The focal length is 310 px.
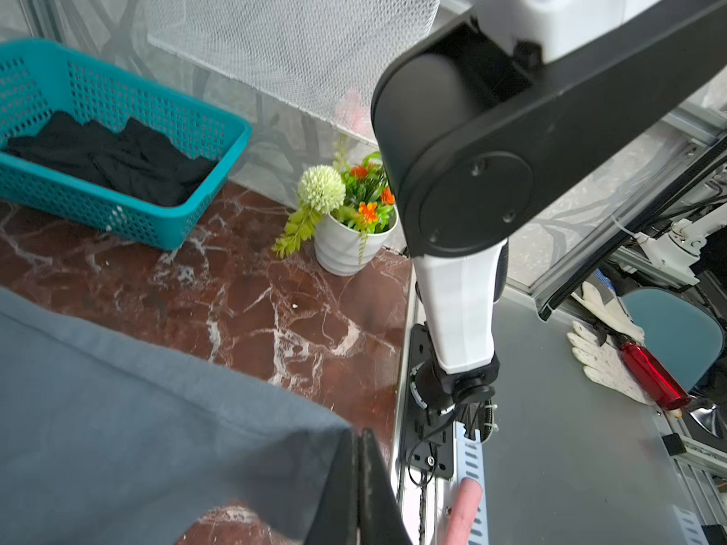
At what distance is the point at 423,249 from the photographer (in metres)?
0.149

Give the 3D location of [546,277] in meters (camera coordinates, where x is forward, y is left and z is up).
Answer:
(0.641, -0.380, -0.010)

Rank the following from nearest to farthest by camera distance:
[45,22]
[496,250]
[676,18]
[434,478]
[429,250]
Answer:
[676,18] < [429,250] < [496,250] < [434,478] < [45,22]

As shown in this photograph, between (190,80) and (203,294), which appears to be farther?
(190,80)

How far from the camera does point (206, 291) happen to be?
42.7cm

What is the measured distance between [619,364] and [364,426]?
557 mm

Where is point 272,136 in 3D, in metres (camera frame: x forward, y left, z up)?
(0.581, 0.175, 0.244)

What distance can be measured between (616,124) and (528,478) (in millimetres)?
460

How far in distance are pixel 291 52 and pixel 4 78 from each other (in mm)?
412

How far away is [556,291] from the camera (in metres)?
0.620

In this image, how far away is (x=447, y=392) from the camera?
14.26 inches

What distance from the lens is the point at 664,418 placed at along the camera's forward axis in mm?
585

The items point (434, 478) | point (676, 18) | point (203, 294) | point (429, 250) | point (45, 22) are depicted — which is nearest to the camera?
point (676, 18)

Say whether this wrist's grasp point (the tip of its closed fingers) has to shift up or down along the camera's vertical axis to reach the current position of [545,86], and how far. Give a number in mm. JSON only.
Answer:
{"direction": "up", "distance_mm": 109}

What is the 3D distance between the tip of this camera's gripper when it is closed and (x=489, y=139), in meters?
0.107

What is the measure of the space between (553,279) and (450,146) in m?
0.630

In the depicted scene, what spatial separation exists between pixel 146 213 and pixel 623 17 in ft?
1.369

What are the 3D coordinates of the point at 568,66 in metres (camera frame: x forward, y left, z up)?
(0.103, -0.069, 0.065)

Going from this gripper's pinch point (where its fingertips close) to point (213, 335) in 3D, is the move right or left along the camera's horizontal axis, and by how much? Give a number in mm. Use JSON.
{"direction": "left", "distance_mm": 193}

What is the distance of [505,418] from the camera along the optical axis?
0.466 metres

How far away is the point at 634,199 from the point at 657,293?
57.6cm

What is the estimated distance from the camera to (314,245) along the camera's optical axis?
0.552 m

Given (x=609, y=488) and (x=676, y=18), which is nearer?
(x=676, y=18)

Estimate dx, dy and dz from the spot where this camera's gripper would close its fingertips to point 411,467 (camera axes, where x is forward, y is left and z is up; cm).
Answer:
(28.1, -6.1, -17.2)

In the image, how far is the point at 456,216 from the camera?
0.440 feet

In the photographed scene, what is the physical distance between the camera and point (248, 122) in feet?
1.739
